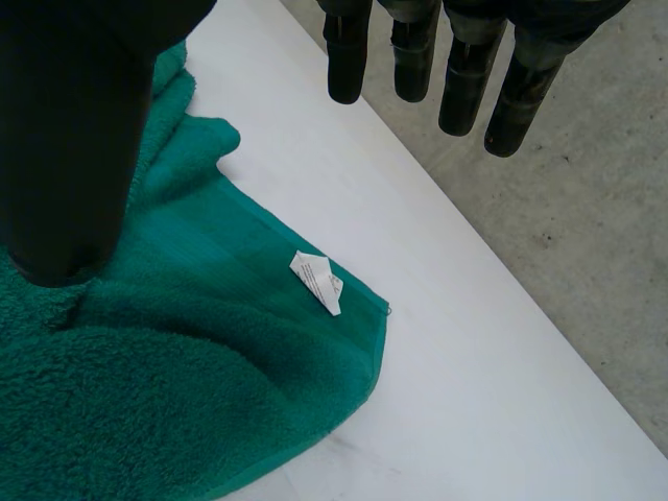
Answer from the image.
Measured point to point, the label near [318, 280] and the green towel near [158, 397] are 167 millimetres apart.
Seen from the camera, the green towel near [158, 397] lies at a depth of 157 millimetres.
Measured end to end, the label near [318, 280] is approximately 48 millimetres.
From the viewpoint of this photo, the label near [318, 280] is 310 millimetres away.
